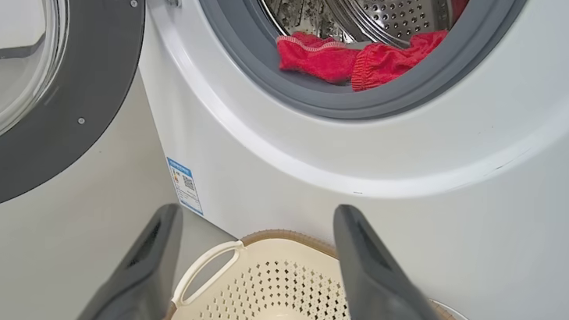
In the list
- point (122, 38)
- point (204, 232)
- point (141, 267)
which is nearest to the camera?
point (141, 267)

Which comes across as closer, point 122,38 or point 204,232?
point 122,38

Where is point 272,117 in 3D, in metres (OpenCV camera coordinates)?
(-0.016, -0.049, 0.445)

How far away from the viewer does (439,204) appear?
34.3cm

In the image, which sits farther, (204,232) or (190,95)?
(204,232)

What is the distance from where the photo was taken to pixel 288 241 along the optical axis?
477 mm

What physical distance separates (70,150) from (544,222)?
45.9 cm

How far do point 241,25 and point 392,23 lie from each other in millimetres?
329

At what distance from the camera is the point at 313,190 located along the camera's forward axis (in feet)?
1.429

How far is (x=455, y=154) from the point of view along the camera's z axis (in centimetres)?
32.8

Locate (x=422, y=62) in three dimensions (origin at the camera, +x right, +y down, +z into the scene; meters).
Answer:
(0.105, -0.075, 0.305)

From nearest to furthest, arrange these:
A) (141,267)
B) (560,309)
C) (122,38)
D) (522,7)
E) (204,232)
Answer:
(141,267), (522,7), (560,309), (122,38), (204,232)

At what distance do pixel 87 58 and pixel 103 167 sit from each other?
0.481 metres

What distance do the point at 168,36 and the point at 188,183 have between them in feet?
0.845

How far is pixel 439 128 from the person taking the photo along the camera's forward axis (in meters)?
0.328

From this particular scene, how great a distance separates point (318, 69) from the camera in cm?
42.1

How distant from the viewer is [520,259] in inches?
12.71

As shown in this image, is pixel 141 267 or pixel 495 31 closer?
pixel 141 267

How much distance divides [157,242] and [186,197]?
0.612m

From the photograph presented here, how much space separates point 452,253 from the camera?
1.188 feet

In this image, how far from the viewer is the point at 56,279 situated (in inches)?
22.83

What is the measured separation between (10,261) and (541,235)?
29.09 inches

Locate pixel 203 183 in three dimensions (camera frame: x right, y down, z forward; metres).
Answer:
(-0.130, 0.037, 0.602)
